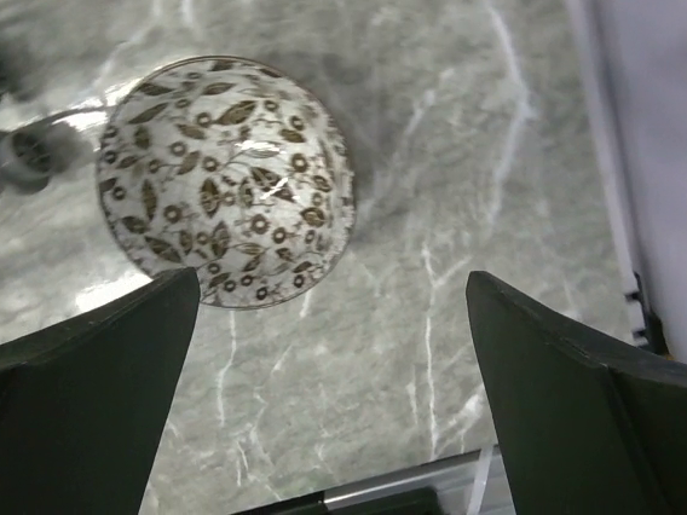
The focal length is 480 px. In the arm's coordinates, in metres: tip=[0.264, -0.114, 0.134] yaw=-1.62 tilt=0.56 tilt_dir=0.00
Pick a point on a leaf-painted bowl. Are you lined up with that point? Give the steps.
Leaf-painted bowl: at (225, 177)
Spot straight below the gripper: (342, 214)
Error right in the picture ≈ -0.066 m
Error up in the picture ≈ 0.008 m
Picture right, in the arm's axes = (cos(yaw), sin(yaw)) = (cos(-1.62), sin(-1.62)) = (-0.049, -0.999)
Picture up, in the arm's axes = (-sin(yaw), cos(yaw)) = (0.999, -0.049)
Move = error right × picture right + error up × picture up = -0.066 × (-0.049, -0.999) + 0.008 × (0.999, -0.049) = (0.011, 0.066) m
New position = tip + move = (0.264, -0.114) + (0.011, 0.066) = (0.275, -0.048) m
Distance to move = √(0.011² + 0.066²) = 0.067 m
Lined up (within 0.02 m)? 0.067 ≥ 0.02, so no
